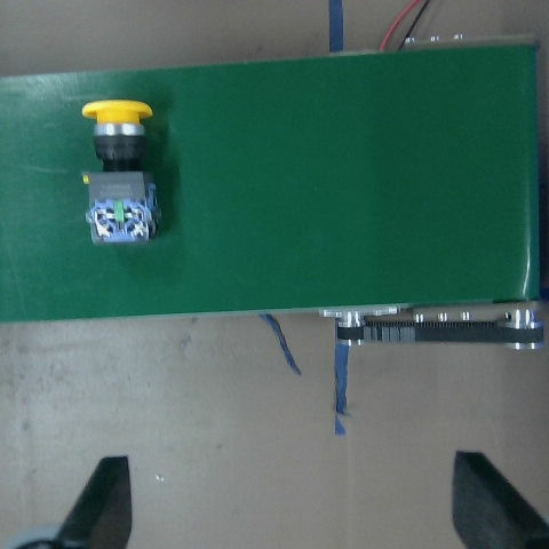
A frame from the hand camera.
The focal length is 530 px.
Question: Advance the TCP 0.35 m along its approach direction: would it remain short of the yellow cap @ x=113, y=111?
Answer: no

Question: Estimate how far the yellow cap @ x=113, y=111 sits to the left or right of the gripper tips.
Answer: left by 0.091 m

